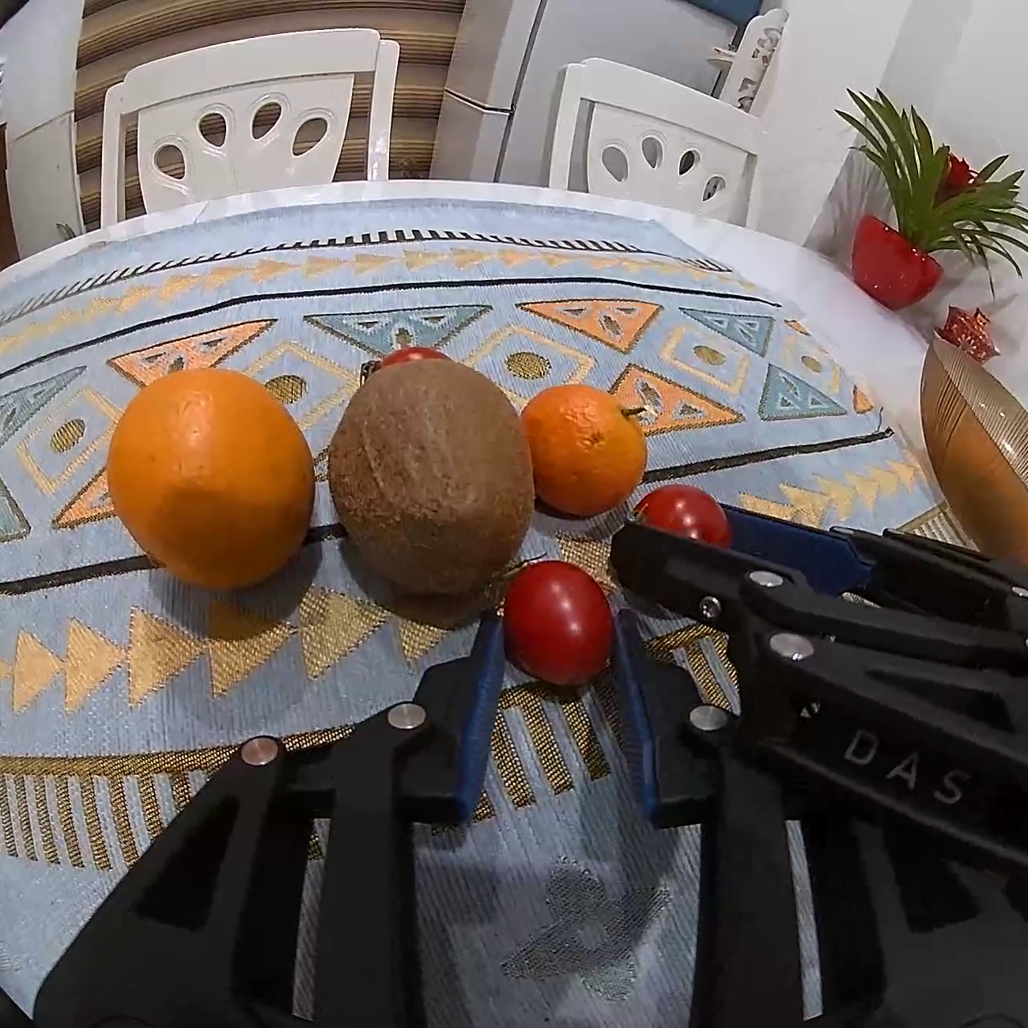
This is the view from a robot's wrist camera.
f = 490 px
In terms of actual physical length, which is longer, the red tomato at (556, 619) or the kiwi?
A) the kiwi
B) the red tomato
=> A
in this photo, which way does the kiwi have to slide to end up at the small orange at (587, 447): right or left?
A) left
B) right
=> B
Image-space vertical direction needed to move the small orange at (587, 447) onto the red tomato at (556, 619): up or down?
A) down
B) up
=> A
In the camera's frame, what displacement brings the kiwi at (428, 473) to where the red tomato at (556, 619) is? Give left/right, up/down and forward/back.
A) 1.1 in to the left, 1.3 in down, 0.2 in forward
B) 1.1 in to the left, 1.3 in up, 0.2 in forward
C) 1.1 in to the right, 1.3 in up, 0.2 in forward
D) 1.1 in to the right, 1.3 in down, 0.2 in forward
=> D
